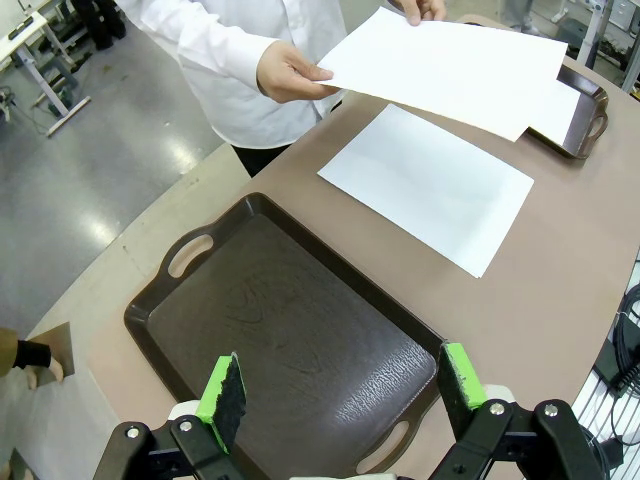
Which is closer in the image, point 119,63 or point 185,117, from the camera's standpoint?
point 185,117

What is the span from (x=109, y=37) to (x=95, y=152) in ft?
4.76

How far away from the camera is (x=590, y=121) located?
1.860ft

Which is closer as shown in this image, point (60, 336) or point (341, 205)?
point (341, 205)

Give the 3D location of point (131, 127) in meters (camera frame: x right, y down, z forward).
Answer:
(-1.158, -0.722, 1.955)

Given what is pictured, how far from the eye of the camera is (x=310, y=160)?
23.22 inches

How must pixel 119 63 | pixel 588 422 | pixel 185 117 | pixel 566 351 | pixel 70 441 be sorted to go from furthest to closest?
pixel 119 63 → pixel 185 117 → pixel 70 441 → pixel 588 422 → pixel 566 351

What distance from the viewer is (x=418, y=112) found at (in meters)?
0.61

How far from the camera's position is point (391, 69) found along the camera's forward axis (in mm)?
385

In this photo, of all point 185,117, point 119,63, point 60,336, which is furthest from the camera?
point 119,63

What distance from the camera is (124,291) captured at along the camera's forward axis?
1434 mm

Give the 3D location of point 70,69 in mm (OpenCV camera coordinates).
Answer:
(-2214, -1557, 2422)

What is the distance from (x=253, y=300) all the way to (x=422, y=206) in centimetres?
28.1

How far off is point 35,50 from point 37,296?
8.508ft

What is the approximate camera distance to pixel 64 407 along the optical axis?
1.20 m

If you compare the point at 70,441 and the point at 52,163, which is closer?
the point at 70,441

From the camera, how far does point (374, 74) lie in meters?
0.39

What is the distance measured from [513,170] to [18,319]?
2.19 meters

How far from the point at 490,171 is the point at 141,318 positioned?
591mm

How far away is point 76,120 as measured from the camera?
211.8 centimetres

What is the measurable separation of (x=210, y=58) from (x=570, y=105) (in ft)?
2.27

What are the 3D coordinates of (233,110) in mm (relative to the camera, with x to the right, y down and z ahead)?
(-164, -256, 649)

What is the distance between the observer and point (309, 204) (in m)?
0.55
